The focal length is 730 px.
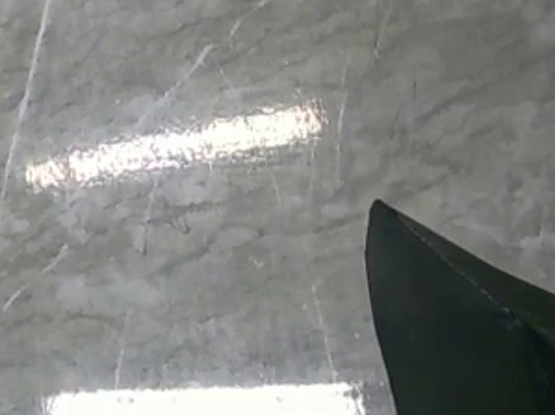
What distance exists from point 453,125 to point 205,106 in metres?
0.094

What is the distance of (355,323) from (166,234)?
0.081 metres

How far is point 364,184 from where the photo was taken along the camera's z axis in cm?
26.9

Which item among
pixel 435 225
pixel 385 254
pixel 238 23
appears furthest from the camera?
pixel 238 23

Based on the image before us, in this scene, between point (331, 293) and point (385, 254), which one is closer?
point (385, 254)

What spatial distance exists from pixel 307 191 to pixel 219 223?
0.121 ft

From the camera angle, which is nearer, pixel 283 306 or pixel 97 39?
pixel 283 306

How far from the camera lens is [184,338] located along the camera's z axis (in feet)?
0.959

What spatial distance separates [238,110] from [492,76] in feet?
0.303

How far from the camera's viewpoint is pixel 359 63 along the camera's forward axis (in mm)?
268

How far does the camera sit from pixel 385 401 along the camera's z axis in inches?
10.60

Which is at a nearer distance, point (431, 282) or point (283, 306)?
point (431, 282)

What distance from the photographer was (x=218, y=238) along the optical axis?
287 mm

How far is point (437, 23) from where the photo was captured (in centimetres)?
25.9

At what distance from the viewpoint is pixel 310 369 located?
0.277 m

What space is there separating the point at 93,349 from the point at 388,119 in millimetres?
153

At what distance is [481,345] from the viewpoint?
9.7cm

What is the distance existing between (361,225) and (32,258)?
0.145 metres

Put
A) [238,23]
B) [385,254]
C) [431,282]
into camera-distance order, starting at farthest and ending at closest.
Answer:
[238,23], [385,254], [431,282]

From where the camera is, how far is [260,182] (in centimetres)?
28.1

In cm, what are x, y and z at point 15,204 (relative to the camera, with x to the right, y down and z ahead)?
(-11.7, -0.1, 31.7)

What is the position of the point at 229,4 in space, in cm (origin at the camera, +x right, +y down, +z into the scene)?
(-1.9, -8.0, 28.3)

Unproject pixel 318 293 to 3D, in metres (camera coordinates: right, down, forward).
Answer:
(0.014, 0.031, 0.275)
